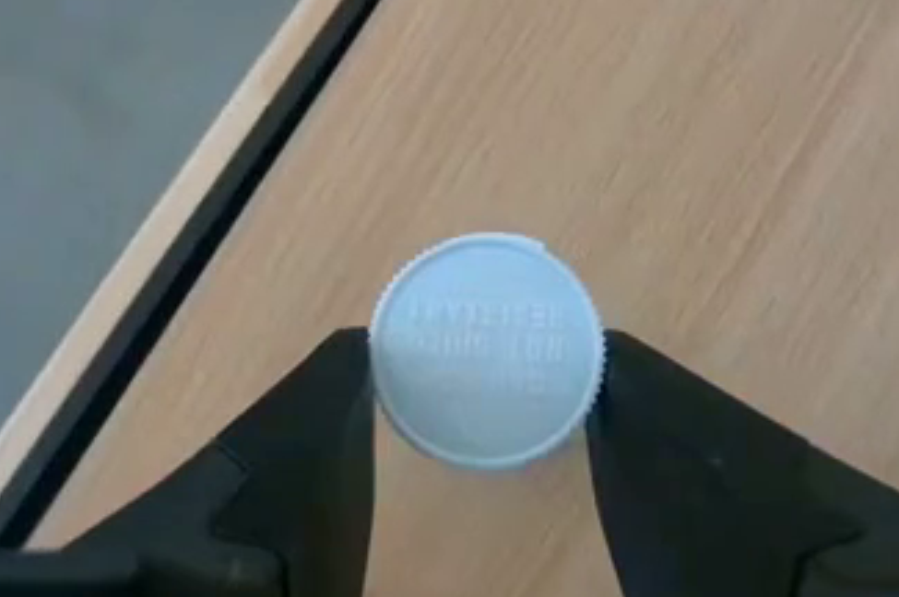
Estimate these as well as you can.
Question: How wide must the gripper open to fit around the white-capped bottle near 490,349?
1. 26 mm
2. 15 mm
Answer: 1

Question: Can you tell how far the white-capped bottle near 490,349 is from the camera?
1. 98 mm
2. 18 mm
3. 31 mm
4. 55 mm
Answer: 1

